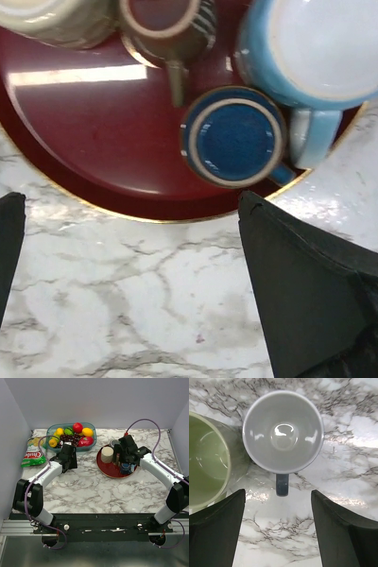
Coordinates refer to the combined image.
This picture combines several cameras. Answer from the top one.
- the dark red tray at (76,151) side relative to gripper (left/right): left
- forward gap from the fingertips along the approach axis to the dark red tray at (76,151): 11.8 cm
